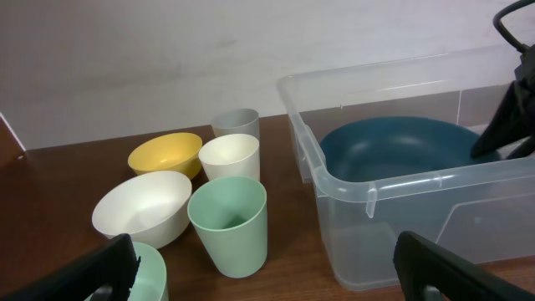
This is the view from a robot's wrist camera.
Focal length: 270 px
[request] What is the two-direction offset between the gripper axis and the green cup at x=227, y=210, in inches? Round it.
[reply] left 2 inches / down 5 inches
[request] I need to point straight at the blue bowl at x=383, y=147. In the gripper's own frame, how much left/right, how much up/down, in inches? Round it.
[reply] right 7 inches / down 4 inches
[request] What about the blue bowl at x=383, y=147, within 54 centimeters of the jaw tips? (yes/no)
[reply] yes
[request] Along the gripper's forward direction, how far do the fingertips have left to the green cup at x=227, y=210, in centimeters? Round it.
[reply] ~17 centimeters
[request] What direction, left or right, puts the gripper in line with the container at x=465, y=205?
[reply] right
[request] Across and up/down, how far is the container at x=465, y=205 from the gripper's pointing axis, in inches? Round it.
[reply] right 5 inches / down 2 inches
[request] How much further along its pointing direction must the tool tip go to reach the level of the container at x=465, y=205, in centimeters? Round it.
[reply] ~8 centimeters
